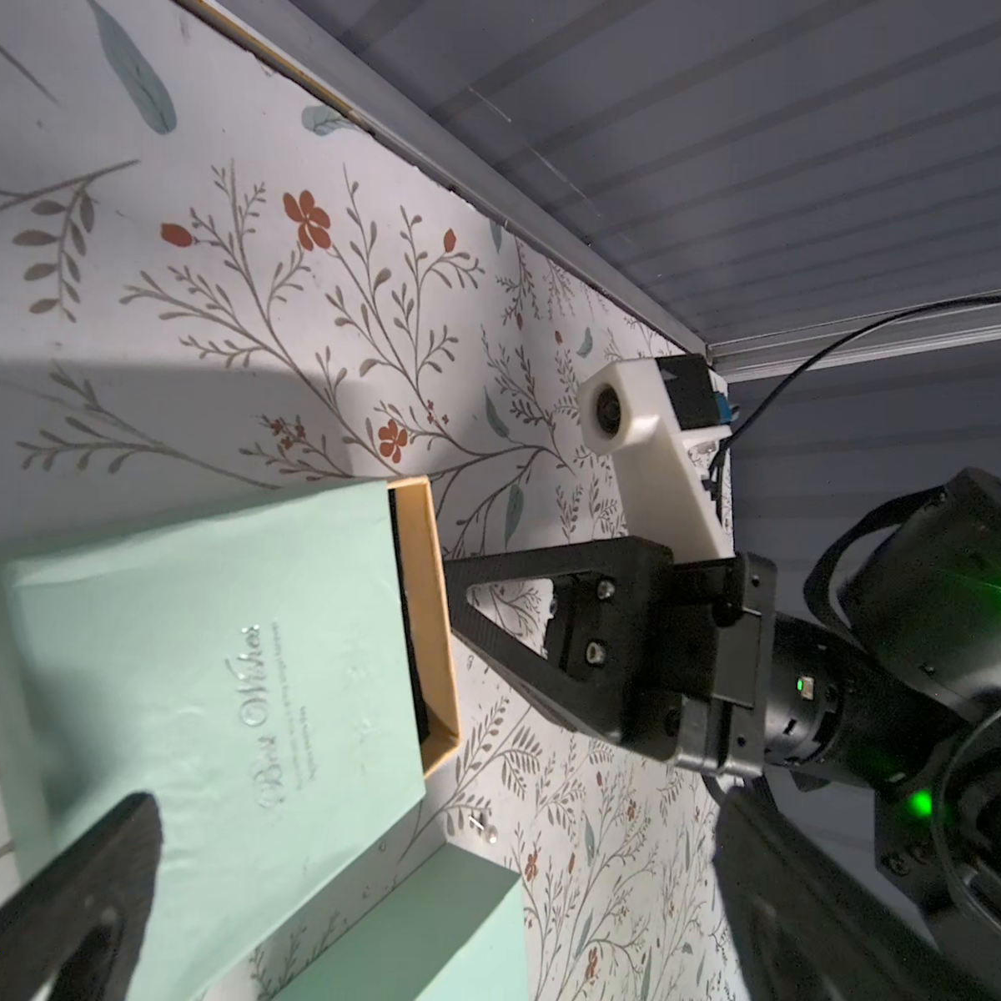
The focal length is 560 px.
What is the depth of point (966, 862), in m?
0.18
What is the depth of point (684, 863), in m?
0.47
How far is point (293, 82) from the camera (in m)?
0.19
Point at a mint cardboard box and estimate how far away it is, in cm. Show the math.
Location: (193, 648)
Opposite edges: (188, 511), (268, 935)
Size in pixels = sqrt((268 - 188)^2 + (935 - 511)^2) = 431 px
True size ≈ 9.1 cm
Depth = focal length * true size / size in pixels = 560 * 9.1 / 431 = 11.8 cm
